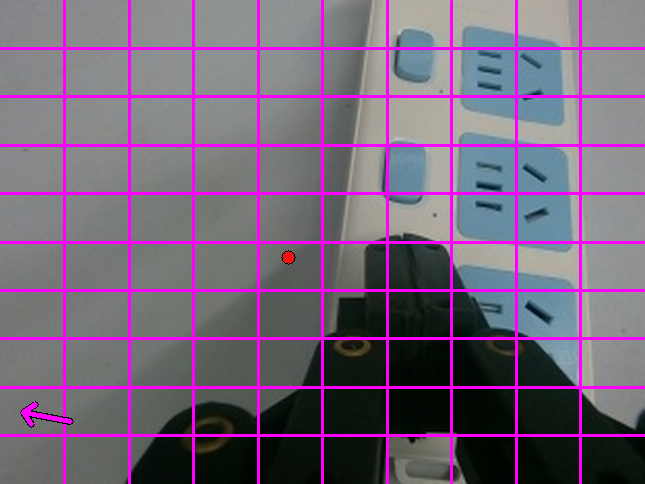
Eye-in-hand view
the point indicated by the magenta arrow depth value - 135 millimetres.
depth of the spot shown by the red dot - 151 millimetres.
